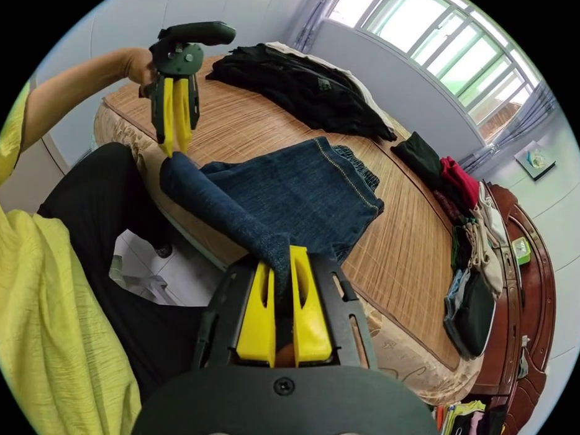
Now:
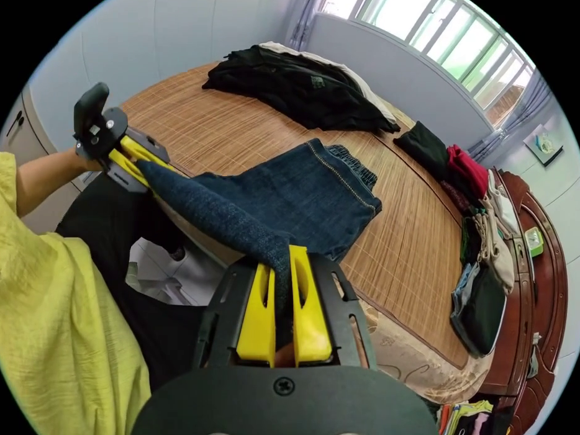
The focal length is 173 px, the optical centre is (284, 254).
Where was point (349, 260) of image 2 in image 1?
[354, 261]
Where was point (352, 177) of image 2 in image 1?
[356, 177]
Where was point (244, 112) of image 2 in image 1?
[249, 106]
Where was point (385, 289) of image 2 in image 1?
[387, 292]
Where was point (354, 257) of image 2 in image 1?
[358, 258]
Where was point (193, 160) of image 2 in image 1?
[194, 146]
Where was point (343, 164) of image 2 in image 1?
[349, 163]
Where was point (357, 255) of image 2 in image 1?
[362, 256]
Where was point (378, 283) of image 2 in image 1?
[381, 286]
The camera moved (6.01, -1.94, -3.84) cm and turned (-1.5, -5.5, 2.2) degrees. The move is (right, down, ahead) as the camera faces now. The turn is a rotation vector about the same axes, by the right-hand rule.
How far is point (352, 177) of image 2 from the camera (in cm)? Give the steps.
Match in image 1: (356, 177)
Lens distortion: too large to triangulate
Depth by eye ≈ 54.5 cm
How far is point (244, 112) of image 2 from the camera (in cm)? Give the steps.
Match in image 1: (249, 106)
Lens distortion: too large to triangulate
Depth by eye ≈ 66.6 cm
